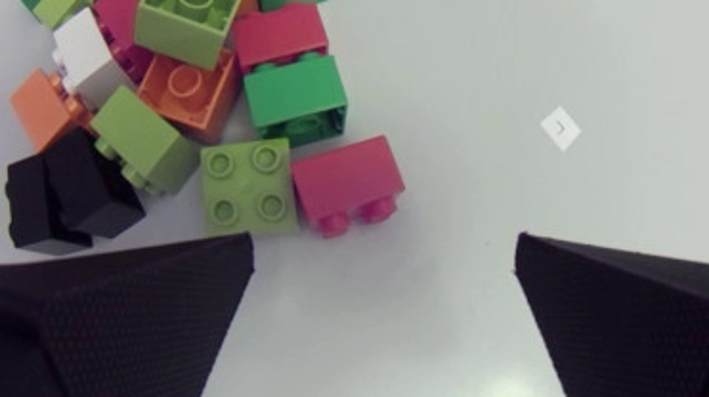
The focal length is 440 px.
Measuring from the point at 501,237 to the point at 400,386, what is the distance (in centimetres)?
7.0

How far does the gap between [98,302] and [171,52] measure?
0.352 ft

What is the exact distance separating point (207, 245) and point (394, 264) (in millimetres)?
88

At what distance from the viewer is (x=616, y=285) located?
0.202ft

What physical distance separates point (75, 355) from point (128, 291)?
0.048 ft

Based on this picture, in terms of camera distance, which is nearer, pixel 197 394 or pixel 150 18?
pixel 197 394

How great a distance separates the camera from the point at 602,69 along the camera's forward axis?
0.603 ft

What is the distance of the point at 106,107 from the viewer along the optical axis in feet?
0.432

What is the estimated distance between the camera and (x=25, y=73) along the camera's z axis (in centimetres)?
16.4

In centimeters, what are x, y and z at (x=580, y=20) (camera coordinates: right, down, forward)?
(11.6, -9.0, 18.9)

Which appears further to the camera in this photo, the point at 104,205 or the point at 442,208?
the point at 442,208

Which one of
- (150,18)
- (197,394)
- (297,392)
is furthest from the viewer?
(297,392)

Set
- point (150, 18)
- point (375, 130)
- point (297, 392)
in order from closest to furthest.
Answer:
1. point (150, 18)
2. point (297, 392)
3. point (375, 130)

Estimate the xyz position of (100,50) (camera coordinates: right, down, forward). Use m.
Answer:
(-0.096, -0.051, 0.135)

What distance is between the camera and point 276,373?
150mm

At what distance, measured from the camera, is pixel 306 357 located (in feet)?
0.499

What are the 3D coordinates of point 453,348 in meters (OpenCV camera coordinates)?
(0.036, 0.058, 0.156)

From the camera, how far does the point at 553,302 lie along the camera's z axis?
8.3 centimetres

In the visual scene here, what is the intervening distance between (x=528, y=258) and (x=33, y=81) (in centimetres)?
18.0

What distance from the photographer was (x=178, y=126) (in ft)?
0.493

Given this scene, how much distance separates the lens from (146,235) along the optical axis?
0.156 meters

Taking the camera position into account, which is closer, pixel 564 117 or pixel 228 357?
pixel 228 357

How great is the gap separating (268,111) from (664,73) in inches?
8.15
